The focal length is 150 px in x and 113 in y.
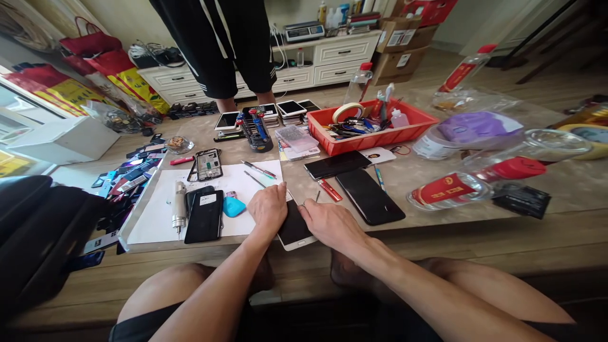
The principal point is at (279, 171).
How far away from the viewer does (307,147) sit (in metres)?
0.447

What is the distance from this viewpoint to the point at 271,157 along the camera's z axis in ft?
1.528

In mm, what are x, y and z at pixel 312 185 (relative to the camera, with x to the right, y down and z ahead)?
(85, 47, 381)

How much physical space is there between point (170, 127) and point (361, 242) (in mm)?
1881

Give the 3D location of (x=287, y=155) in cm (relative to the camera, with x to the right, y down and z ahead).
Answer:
(2.6, -6.2, 44.8)

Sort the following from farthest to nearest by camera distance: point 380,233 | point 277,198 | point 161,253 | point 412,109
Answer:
point 380,233, point 161,253, point 412,109, point 277,198

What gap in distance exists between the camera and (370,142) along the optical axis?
0.412 metres

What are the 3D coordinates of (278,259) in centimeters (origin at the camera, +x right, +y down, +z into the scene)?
(-0.2, 50.2, 63.7)

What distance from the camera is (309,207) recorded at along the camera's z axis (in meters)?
0.278

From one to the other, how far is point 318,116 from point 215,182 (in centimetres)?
43.0

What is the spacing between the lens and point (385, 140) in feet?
1.379

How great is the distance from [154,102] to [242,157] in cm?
167.8

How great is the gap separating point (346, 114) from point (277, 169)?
0.355 metres

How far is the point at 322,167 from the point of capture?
0.493 m

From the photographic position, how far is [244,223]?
0.329m

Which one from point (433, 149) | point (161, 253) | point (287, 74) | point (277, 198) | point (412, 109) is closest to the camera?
point (277, 198)

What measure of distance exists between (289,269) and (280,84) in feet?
6.098

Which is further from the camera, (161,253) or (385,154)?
(161,253)

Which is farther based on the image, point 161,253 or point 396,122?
point 161,253

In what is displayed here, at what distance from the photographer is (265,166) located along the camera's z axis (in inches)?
17.18

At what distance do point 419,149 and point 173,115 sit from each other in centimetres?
197.0

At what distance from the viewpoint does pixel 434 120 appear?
0.384m

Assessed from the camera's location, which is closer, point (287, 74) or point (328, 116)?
point (328, 116)
